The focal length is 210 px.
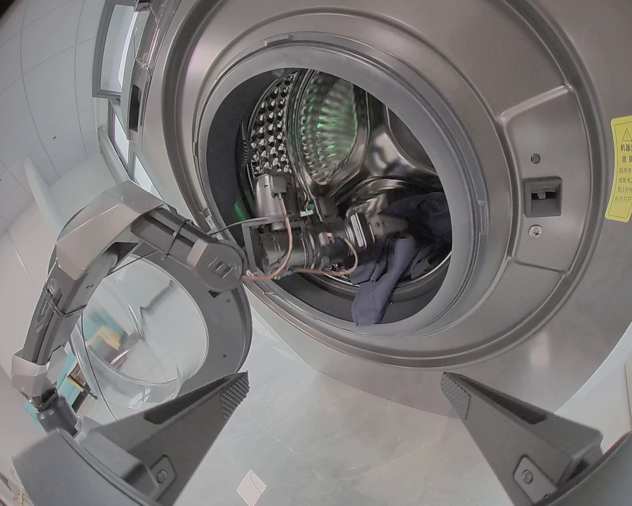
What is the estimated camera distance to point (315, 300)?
0.325 m

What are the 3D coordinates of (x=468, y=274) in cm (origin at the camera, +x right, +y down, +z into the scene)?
(10.4, 1.3, 12.0)

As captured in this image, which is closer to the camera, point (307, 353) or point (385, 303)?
point (385, 303)

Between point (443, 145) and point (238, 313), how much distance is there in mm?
370

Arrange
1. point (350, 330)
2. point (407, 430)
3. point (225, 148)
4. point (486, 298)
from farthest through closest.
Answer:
point (407, 430) > point (350, 330) > point (225, 148) > point (486, 298)

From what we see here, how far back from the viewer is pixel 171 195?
33.6 centimetres

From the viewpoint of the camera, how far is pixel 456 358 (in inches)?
7.07

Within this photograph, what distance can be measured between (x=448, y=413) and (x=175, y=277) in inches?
22.91

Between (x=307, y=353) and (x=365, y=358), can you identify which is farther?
(x=307, y=353)

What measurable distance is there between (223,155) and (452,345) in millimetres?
338

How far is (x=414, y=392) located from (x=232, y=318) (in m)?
0.354

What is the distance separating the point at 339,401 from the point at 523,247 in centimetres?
56.4

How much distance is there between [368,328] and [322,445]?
405 mm

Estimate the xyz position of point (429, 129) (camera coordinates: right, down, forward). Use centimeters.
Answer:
(5.5, -6.4, 8.8)

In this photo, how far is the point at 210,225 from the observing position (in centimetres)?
32.8

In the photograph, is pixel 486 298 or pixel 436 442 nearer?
pixel 486 298

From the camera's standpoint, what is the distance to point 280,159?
48.5 cm

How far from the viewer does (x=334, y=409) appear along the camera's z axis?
461mm

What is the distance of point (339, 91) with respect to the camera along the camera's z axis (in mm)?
361

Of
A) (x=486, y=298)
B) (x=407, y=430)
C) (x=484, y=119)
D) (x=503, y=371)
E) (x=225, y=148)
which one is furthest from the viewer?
(x=407, y=430)

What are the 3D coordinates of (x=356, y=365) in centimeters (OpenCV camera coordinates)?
(7.3, 20.9, 35.0)

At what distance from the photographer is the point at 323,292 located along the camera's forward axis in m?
0.339

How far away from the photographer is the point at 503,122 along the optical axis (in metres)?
0.065
